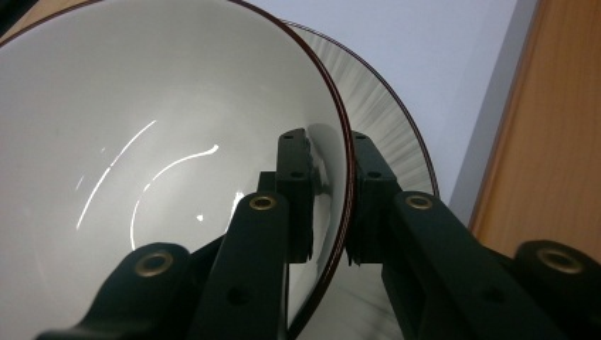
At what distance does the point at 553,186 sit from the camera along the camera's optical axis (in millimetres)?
130

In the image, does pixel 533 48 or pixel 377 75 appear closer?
pixel 377 75

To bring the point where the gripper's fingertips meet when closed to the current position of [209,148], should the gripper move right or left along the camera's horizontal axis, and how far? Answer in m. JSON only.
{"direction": "left", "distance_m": 0.047}

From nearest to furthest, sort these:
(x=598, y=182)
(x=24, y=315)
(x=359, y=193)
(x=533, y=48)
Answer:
(x=359, y=193) → (x=24, y=315) → (x=598, y=182) → (x=533, y=48)

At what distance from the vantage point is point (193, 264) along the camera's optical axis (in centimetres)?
6.1

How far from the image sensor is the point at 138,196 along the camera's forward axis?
144 millimetres

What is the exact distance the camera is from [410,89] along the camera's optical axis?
15.7 centimetres

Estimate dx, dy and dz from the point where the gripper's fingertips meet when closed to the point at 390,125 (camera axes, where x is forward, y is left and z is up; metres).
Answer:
(0.014, -0.031, 0.013)

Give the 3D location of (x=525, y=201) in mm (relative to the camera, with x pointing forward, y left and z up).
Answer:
(129, -95, -13)

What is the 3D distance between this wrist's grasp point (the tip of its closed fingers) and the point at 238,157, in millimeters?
44

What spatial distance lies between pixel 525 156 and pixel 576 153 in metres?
0.022

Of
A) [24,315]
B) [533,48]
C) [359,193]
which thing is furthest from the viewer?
[533,48]

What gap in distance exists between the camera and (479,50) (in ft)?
0.535

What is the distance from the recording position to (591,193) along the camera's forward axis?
0.128m

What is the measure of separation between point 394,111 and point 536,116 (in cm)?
7.7

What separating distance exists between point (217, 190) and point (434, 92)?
11.8 cm

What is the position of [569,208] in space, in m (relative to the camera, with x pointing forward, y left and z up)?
(0.126, -0.111, -0.016)

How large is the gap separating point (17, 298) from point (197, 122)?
0.296 ft

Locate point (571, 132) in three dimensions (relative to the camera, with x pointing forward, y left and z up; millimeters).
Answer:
(139, -123, 17)

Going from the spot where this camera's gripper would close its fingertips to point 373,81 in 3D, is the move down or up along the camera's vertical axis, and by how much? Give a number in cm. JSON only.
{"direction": "up", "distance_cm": 3.2}

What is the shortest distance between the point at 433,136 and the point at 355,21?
83 millimetres

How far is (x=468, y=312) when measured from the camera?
46 mm

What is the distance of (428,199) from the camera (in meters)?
0.073

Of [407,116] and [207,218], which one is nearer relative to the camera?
[407,116]

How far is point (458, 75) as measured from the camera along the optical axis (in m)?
0.158

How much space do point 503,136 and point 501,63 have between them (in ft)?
0.183

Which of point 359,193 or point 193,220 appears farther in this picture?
point 193,220
